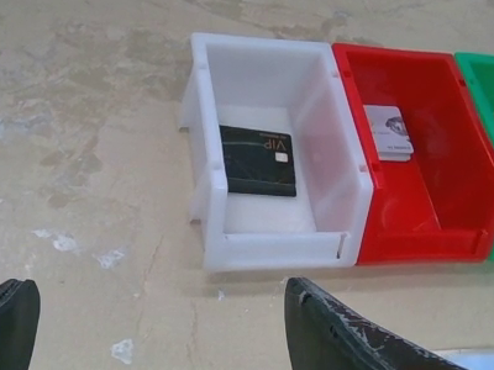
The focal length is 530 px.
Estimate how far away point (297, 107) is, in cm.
47.9
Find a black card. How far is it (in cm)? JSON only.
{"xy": [257, 151], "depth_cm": 46.4}
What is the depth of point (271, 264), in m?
0.39
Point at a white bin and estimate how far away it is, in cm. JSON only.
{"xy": [264, 85], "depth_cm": 46.3}
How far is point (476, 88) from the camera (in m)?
0.45
